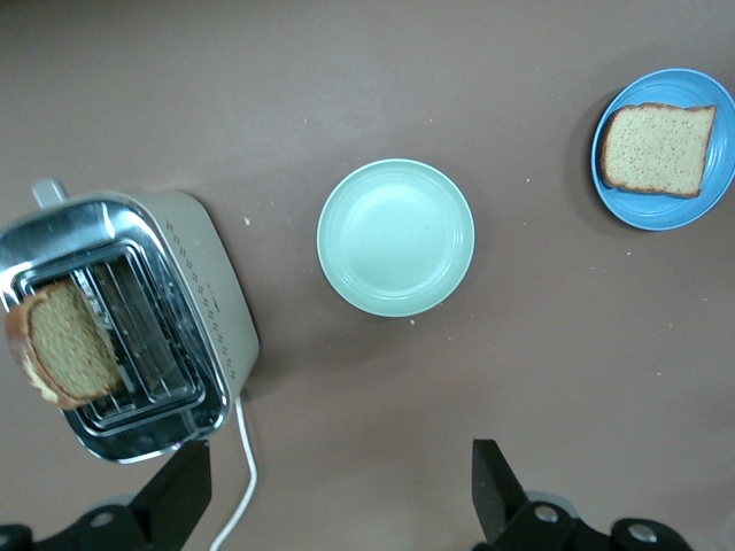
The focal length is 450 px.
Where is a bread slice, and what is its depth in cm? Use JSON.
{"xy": [655, 142], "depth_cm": 55.5}
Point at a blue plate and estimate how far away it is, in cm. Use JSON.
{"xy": [674, 86], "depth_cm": 55.9}
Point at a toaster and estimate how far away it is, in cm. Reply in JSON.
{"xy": [144, 255], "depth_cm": 38.7}
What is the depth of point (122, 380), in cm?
41.3
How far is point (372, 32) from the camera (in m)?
0.53
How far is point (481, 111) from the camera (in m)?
0.56
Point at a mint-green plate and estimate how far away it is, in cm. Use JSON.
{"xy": [396, 229], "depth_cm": 57.5}
